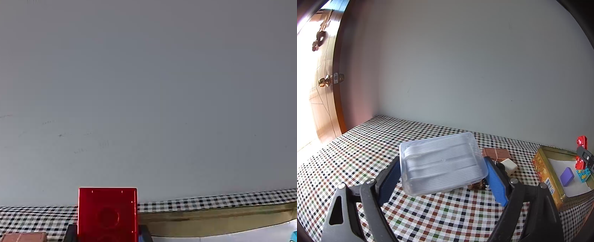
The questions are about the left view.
range the point at (72, 146) to the worktop at (18, 214) ... 0.17 meters.
the point at (110, 197) / the point at (110, 165) distance ... 0.25 meters.
distance the point at (147, 22) to the point at (254, 229) ... 0.34 meters.
viewer distance to the worktop at (18, 214) ... 0.32 meters.
the point at (235, 200) distance from the point at (230, 56) ... 0.24 meters.
distance to the point at (147, 22) minus distance to the point at (110, 197) ... 0.22 meters.
the point at (235, 200) distance to camera ... 0.35 meters.
the point at (230, 56) distance from viewpoint ... 0.33 meters.
